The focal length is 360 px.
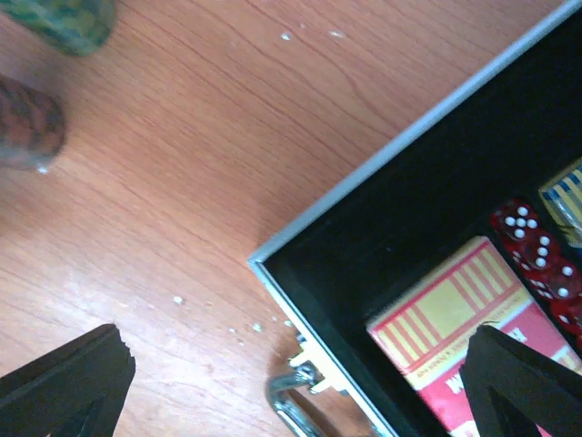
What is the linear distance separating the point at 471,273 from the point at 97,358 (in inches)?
5.58

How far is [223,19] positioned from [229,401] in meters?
0.19

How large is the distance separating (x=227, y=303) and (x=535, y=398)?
13.7cm

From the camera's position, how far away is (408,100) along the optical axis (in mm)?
175

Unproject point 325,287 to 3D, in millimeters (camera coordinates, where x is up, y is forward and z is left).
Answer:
(-33, 170, -16)

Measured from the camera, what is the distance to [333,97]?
0.572ft

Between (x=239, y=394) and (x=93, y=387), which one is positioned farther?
(x=239, y=394)

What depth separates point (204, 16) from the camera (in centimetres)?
17.3

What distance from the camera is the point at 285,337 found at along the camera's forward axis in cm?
17.9

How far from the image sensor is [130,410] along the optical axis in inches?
7.07

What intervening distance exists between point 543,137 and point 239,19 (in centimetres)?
15.8

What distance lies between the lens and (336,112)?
0.17 metres

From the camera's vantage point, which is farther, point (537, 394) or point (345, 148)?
point (345, 148)

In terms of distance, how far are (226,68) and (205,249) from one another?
0.294 feet

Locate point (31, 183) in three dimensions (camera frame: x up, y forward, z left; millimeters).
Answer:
(17, 175, 129)

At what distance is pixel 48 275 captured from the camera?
0.18 meters

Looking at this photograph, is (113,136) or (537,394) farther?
(113,136)

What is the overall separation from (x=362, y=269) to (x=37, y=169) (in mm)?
167

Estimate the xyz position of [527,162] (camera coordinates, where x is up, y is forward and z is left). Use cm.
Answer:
(2.7, 17.0, -11.4)

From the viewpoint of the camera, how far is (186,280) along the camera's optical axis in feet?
0.58

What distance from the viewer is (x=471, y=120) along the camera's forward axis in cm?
17.0
